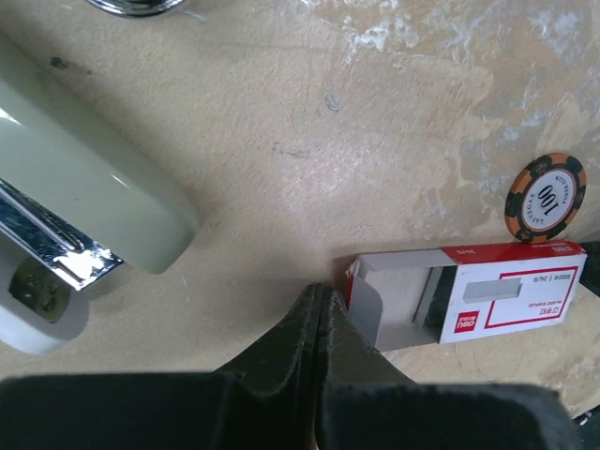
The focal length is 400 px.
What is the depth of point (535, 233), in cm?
17.3
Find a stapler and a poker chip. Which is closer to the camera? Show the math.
Stapler: pixel (64, 208), depth ≈ 8.5 cm
Poker chip: pixel (549, 187), depth ≈ 16.5 cm
Compare the depths: 8.5 < 16.5
Closer to the camera: stapler
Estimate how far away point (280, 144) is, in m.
0.124
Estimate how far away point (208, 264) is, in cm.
13.2
